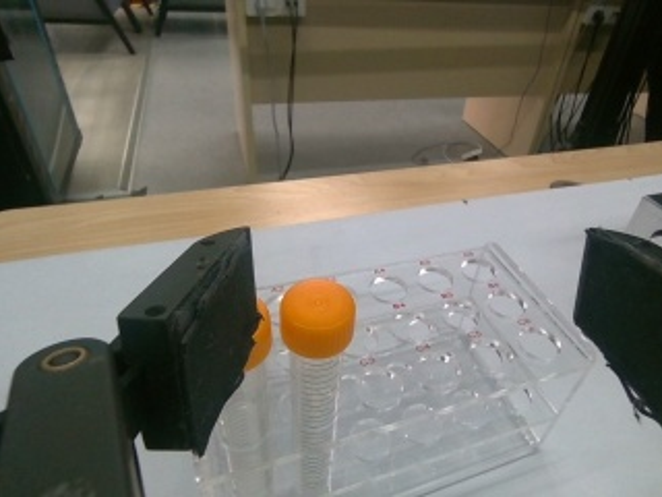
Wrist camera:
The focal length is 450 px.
From this photo, how wide is the orange cap located at x=317, y=311?
Around 20 millimetres

How far is the orange cap located at x=317, y=311 from me, looking through this camera?
Around 121 millimetres

